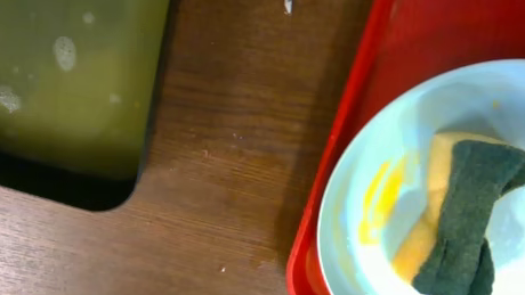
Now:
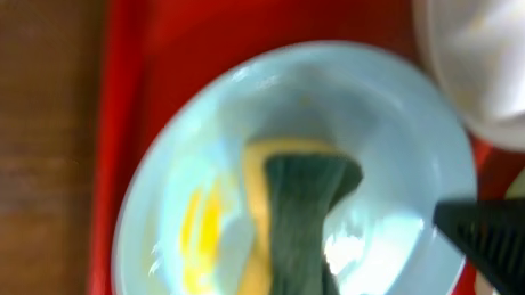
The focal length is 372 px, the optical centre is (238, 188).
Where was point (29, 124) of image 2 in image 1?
[286, 98]
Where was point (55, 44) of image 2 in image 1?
[316, 47]
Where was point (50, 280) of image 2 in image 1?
[271, 207]
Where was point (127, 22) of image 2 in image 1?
[367, 34]
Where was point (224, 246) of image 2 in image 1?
[400, 211]
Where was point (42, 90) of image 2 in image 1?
[300, 76]
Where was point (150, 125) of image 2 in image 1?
[366, 109]
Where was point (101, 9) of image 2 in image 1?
[351, 25]
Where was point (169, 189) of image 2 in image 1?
[370, 158]
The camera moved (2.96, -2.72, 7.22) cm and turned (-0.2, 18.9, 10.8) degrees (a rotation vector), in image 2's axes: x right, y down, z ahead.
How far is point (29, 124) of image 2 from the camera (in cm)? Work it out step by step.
Same point in image 1: (286, 98)
Lens distortion: small
Without the rotation = (286, 98) rotated by (0.2, -18.9, -10.8) degrees = (144, 99)
Parallax in x = 144 - 29 = 115 px
Pixels from centre = 144 - 238 = -94 px
Depth = (focal length * move right - pixels from centre * move ahead) / parallax = (372 * 2.96 - (-94) * 7.22) / 115 = (1101.12 - (-678.68)) / 115 = 1779.8 / 115 = 15.5 cm
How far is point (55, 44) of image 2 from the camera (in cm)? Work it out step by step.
Same point in image 1: (316, 47)
Lens distortion: small
Without the rotation = (316, 47) rotated by (0.2, -18.9, -10.8) degrees = (165, 45)
Parallax in x = 165 - 55 = 110 px
Pixels from centre = 165 - 238 = -73 px
Depth = (focal length * move right - pixels from centre * move ahead) / parallax = (372 * 2.96 - (-73) * 7.22) / 110 = (1101.12 - (-527.06)) / 110 = 1628.18 / 110 = 14.8 cm
